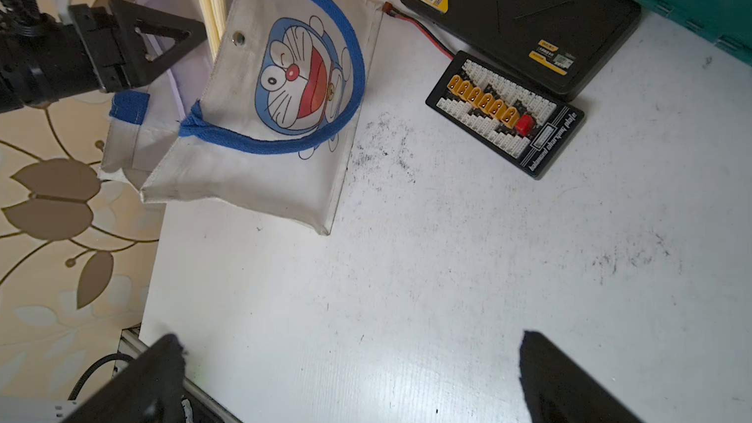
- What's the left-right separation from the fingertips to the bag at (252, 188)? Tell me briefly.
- From here, 0.10 m left.
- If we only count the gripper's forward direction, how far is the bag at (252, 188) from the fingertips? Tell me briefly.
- Still 0.26 m.
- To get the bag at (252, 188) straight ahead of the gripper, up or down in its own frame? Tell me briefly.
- It's down in the gripper's frame.
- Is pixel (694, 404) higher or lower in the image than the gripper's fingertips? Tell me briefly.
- In the image, pixel (694, 404) appears lower than the gripper's fingertips.
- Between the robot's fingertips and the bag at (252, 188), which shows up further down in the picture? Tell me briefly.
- The robot's fingertips are further down in the picture.
